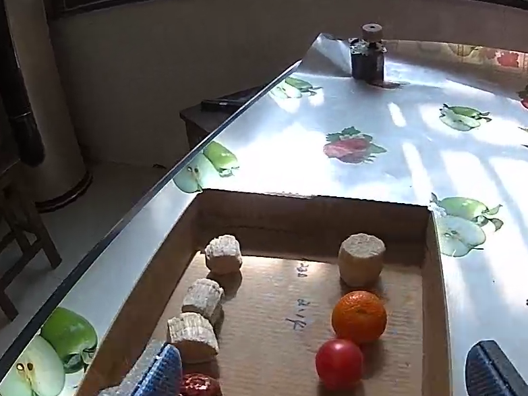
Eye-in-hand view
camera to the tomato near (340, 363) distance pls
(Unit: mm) 233 mm
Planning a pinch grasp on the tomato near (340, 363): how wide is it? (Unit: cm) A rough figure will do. 3 cm
